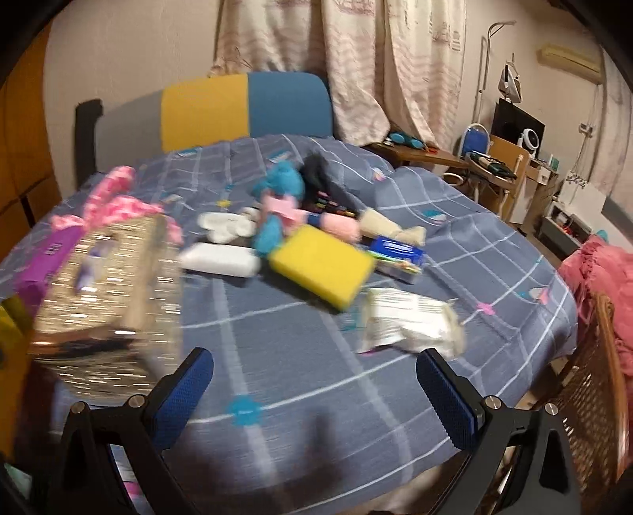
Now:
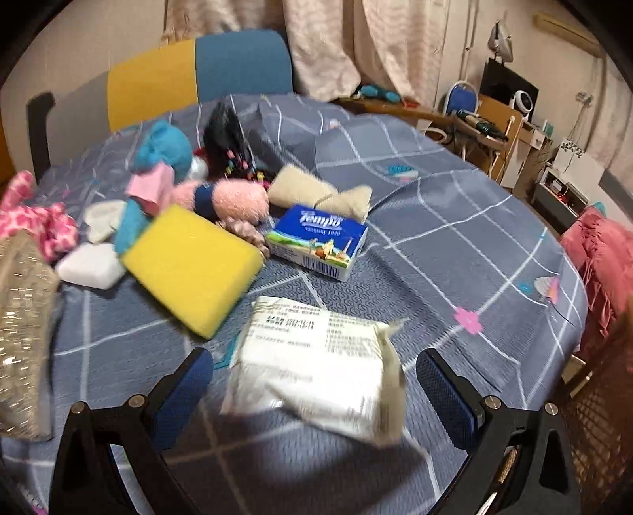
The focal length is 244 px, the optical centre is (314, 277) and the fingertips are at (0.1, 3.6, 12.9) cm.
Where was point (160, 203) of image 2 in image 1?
[295, 221]
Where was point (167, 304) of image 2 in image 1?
[316, 288]
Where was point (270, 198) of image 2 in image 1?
[361, 230]
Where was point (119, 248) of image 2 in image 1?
[263, 249]
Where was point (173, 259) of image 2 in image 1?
[320, 259]
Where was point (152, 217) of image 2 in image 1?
[287, 230]
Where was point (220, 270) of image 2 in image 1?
[355, 268]
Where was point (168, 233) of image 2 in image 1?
[311, 242]
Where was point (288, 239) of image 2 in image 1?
[381, 256]
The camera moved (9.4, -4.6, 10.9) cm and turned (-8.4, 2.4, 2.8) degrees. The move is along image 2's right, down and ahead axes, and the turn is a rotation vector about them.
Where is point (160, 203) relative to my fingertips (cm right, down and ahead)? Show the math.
In image 1: (295, 221)
Lens distortion: too large to triangulate
Depth ~ 17.6 cm
Right of the camera ~ -13.5 cm
Down from the camera ~ -6.5 cm
Offset = (right, down, depth) - fingertips = (-13.5, -6.5, 17.6) - (0.1, 3.6, 12.9) = (-13.6, -10.1, 4.7) cm
Between the fingers? no
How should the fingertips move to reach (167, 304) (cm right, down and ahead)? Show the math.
In image 1: (316, 288)
Lens distortion: too large to triangulate
Depth ~ 14.2 cm
Right of the camera ~ -9.8 cm
Down from the camera ~ 1.8 cm
Offset = (right, down, depth) - fingertips = (-9.8, 1.8, 14.2) - (0.1, 3.6, 12.9) = (-9.9, -1.8, 1.3) cm
Between the fingers? no
